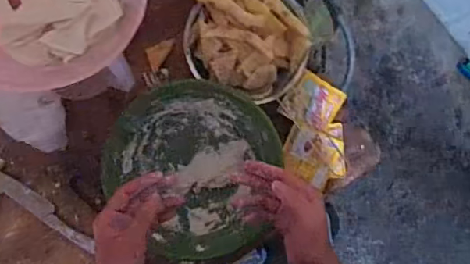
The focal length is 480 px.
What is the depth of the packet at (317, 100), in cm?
73.9
